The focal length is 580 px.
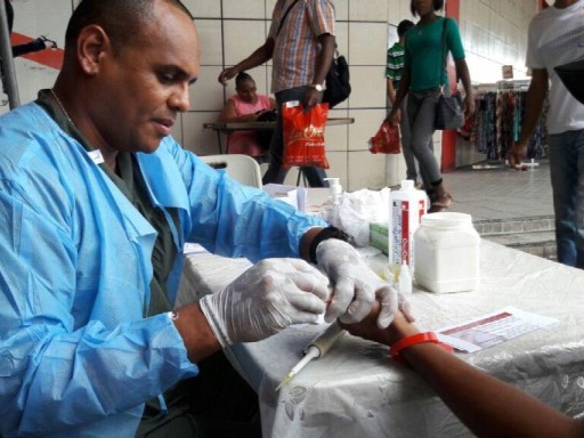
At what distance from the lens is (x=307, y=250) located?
143cm

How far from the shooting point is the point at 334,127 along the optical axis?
18.7 feet

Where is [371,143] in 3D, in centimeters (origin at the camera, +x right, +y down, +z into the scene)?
(74, -71, 545)

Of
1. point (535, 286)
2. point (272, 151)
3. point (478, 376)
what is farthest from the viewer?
point (272, 151)

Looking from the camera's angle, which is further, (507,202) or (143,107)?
(507,202)

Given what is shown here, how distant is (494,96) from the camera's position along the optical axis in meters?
8.19

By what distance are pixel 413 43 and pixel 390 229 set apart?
10.1ft

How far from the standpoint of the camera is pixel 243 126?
4.62m

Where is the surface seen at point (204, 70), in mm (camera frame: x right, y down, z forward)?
(-801, -1366, 5296)

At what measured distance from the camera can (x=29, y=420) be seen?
809 millimetres

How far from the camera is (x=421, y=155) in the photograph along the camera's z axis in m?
4.15

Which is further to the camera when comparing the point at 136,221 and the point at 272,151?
the point at 272,151

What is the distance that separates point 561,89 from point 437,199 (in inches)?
61.1

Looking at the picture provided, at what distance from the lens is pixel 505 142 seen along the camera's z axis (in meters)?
8.25

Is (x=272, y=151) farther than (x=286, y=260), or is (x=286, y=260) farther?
(x=272, y=151)

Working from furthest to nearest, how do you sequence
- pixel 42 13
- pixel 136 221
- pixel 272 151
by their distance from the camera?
pixel 42 13, pixel 272 151, pixel 136 221

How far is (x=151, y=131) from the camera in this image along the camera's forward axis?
3.81 ft

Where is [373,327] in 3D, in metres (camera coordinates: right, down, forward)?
(0.14, 0.19, 1.01)

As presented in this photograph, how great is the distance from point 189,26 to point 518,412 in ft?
2.91

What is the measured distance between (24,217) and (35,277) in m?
0.09

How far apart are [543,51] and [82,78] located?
2465 mm

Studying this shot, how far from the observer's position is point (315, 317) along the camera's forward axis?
3.09 feet

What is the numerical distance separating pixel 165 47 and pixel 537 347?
846 millimetres
